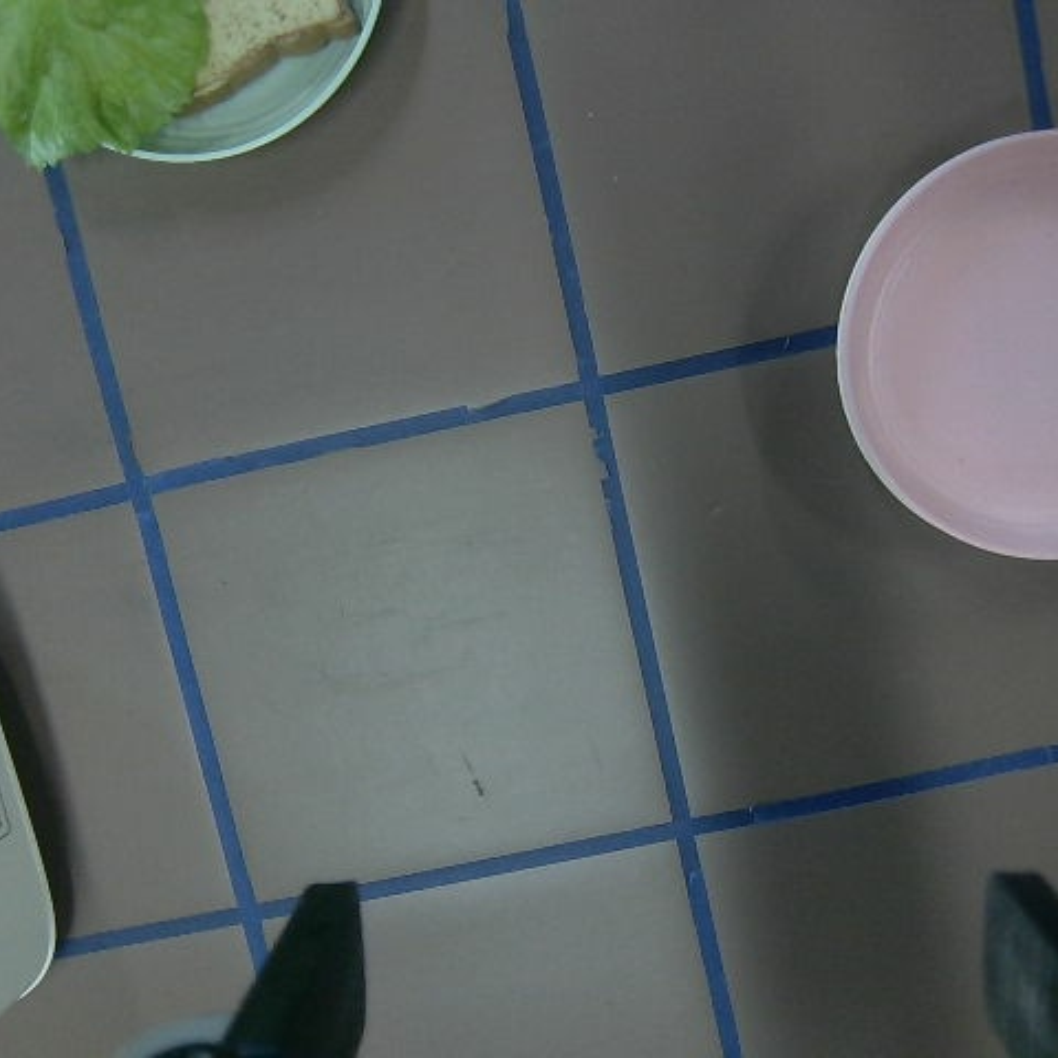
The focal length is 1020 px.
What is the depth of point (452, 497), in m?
0.532
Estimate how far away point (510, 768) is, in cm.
54.9
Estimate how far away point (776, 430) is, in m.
0.523
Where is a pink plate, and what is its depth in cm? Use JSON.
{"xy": [1054, 336], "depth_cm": 50.8}
